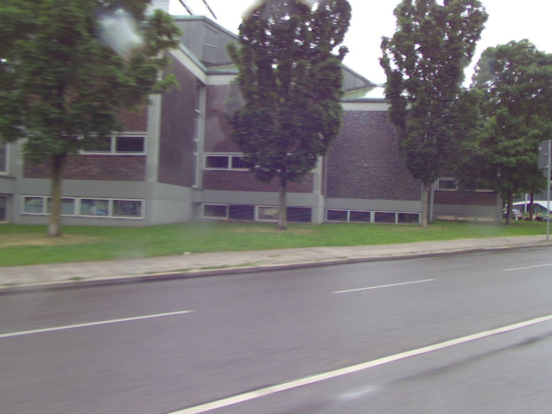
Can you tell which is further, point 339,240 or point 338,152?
point 338,152

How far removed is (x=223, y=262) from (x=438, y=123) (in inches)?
735

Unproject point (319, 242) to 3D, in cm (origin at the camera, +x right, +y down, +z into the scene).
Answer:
(150, 117, 1623)

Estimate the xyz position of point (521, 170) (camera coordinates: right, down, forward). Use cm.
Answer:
(1574, -225, 3013)

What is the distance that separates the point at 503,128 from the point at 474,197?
31.1 feet

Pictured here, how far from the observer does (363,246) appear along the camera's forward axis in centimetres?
1562

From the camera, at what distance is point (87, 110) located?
14333 mm

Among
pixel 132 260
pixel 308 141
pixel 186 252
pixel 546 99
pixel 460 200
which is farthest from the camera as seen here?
pixel 460 200

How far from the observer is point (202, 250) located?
13.6 meters

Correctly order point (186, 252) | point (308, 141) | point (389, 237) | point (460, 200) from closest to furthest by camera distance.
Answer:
point (186, 252) → point (389, 237) → point (308, 141) → point (460, 200)

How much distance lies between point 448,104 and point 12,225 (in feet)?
72.6

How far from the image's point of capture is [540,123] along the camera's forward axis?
29514 millimetres

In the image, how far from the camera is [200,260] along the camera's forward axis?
11.8m

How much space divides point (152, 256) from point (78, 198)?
11193 millimetres

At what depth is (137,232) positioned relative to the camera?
1749 cm

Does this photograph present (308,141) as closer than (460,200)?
Yes

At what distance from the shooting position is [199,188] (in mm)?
28117

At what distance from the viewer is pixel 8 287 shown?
27.7 feet

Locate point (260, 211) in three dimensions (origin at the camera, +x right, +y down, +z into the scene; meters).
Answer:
(-0.94, 0.25, 28.67)

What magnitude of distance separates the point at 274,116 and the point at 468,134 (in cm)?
1121

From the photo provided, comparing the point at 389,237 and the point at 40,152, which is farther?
the point at 389,237

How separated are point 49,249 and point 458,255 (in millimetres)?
11915

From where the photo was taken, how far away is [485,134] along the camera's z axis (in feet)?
99.7
